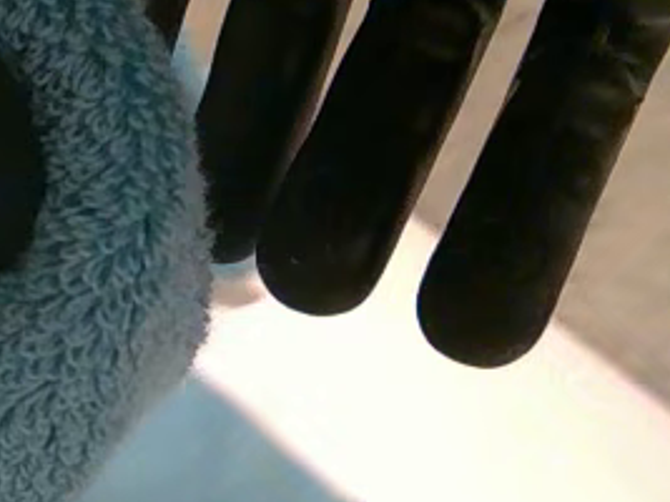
I need to know which of the spot at (623, 317) and the spot at (402, 297) is farther from the camera.
[a] the spot at (402, 297) [b] the spot at (623, 317)
[b] the spot at (623, 317)
Tell me the distance from the camera to the spot at (626, 347).
[a] 80 mm [b] 698 mm [c] 340 mm [d] 165 mm
[b] 698 mm
Tell me how far it is between the spot at (623, 317) and the spot at (626, 347).
20 mm
